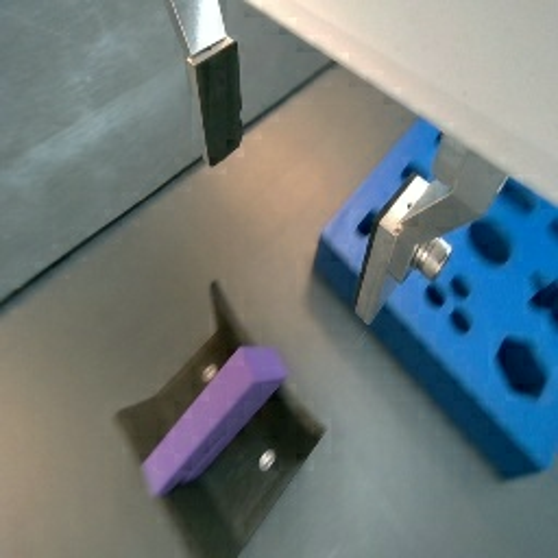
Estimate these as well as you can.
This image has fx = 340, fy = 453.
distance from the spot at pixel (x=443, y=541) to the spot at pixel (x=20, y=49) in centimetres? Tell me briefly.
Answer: Roughly 49.7 centimetres.
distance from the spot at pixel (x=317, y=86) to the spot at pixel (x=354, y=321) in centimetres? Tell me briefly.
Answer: Roughly 27.7 centimetres.
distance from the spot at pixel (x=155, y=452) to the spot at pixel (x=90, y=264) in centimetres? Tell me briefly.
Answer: Roughly 19.0 centimetres.
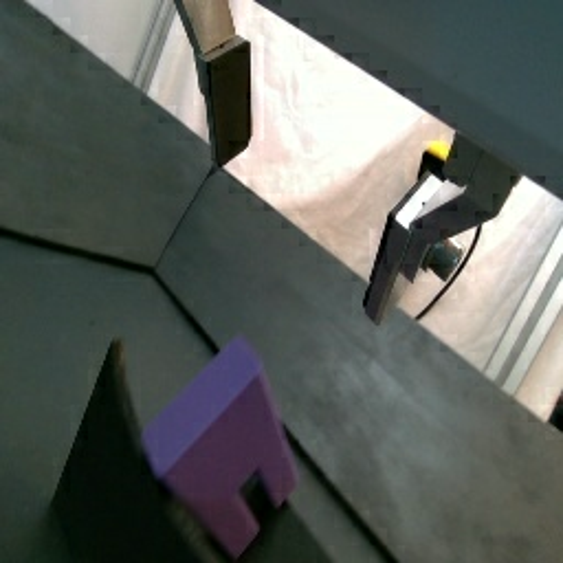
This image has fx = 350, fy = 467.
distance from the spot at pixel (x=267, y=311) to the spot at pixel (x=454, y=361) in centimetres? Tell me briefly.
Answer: Roughly 22.9 centimetres.
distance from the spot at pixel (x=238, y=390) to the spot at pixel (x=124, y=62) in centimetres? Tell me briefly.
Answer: Roughly 95.9 centimetres.
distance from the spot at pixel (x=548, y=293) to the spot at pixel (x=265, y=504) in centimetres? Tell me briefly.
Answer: Roughly 40.6 centimetres.
